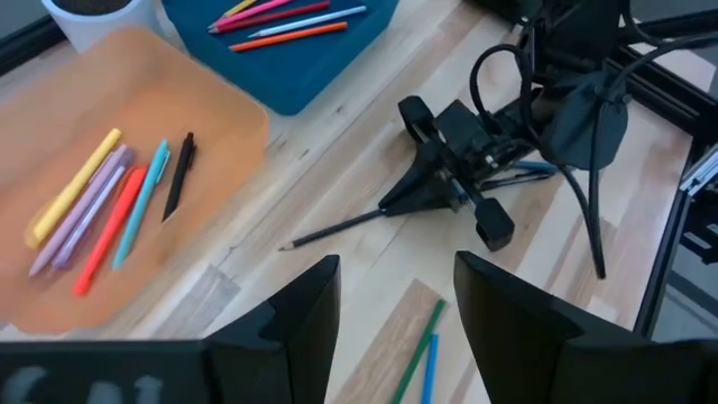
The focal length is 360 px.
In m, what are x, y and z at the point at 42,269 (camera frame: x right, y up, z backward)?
(-0.291, -0.058, -0.326)

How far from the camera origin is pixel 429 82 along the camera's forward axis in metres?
0.498

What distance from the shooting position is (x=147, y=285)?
0.338m

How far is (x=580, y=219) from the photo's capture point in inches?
17.71

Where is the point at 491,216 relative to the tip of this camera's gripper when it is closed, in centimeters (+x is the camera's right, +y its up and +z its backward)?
(11.5, 0.9, -24.2)

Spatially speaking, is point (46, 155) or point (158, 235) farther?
point (46, 155)

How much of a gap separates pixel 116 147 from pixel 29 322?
7.11 inches

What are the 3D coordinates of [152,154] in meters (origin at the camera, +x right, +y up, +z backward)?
(-0.226, 0.055, -0.388)

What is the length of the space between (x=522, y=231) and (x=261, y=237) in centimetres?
29.7

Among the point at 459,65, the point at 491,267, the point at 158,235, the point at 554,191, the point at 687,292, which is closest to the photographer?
the point at 491,267

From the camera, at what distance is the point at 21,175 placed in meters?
0.355

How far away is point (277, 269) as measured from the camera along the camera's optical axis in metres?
0.364

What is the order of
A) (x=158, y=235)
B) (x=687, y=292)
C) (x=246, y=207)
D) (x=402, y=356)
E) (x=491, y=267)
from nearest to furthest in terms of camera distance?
1. (x=491, y=267)
2. (x=158, y=235)
3. (x=402, y=356)
4. (x=246, y=207)
5. (x=687, y=292)

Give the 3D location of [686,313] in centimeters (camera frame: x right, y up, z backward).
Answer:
(126.2, -42.1, -140.4)

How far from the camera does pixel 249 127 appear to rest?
390mm

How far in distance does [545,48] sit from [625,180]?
0.871 ft

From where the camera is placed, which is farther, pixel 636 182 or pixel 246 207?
pixel 636 182

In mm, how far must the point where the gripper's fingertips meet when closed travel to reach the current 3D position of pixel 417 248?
294

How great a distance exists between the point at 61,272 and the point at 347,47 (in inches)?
14.89

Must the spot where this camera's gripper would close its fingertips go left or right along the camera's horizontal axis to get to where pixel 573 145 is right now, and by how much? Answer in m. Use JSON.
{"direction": "right", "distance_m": 0.160}

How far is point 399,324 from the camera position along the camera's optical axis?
1.188ft

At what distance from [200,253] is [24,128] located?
19.8cm

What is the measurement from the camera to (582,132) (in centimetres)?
29.0

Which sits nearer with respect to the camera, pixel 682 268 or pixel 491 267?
pixel 491 267

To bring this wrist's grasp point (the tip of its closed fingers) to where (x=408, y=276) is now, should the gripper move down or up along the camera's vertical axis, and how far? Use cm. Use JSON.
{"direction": "down", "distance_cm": 5.6}

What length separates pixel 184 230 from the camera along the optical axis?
1.110ft

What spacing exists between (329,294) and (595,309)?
0.428 metres
